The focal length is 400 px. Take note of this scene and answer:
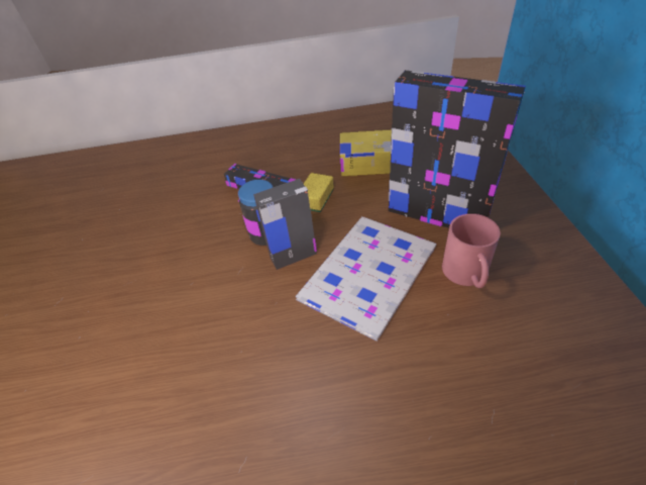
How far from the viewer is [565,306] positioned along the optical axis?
2.255ft

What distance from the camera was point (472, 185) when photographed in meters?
0.742

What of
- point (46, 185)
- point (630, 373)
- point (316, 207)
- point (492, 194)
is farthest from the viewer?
point (46, 185)

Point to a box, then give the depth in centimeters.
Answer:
[365,153], 94.6 centimeters

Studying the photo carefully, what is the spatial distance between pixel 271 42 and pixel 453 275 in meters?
0.855

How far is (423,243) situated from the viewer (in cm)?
80.4

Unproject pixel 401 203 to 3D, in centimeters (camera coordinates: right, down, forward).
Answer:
(16.6, -8.3, 85.6)

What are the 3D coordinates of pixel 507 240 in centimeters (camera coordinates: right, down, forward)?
(36.6, -0.3, 80.2)

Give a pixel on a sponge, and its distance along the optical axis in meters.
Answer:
[319, 190], 0.901 meters

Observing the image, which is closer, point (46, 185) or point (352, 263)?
point (352, 263)

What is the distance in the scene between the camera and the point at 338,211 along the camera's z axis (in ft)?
2.969

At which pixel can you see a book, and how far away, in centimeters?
[366, 277], 75.5 centimeters

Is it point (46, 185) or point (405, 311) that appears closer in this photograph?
point (405, 311)

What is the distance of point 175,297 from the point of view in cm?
77.3

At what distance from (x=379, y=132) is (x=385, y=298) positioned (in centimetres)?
46.8

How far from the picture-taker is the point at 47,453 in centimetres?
59.0

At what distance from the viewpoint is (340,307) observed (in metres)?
0.713

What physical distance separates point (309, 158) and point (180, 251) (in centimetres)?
41.3

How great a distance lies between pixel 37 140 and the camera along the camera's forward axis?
1.245 m

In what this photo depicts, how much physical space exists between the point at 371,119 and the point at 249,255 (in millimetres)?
588
